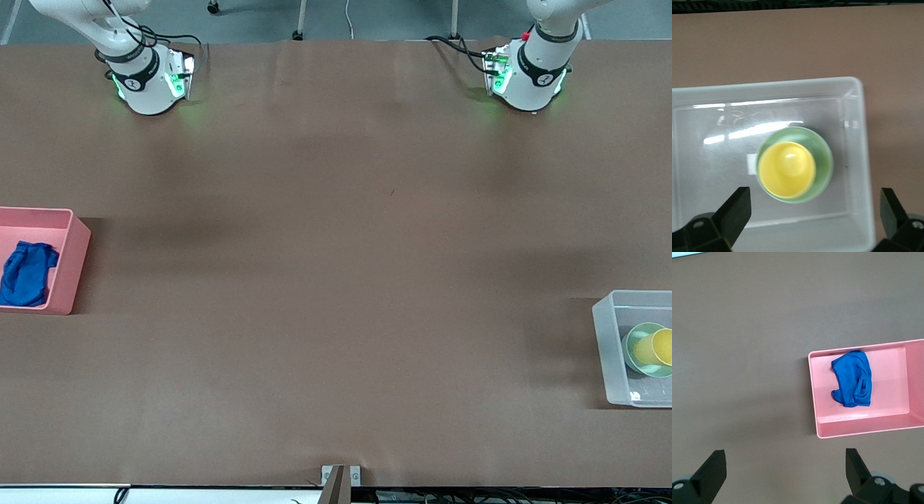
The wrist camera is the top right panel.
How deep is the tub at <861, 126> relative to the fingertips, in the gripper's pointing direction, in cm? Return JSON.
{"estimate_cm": 14.5}
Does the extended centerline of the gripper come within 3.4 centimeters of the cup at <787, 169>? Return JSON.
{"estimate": false}
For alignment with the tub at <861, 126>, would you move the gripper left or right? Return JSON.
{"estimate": "right"}
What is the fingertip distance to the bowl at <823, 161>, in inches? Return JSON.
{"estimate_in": 7.2}
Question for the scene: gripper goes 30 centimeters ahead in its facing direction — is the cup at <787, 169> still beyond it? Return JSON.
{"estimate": false}
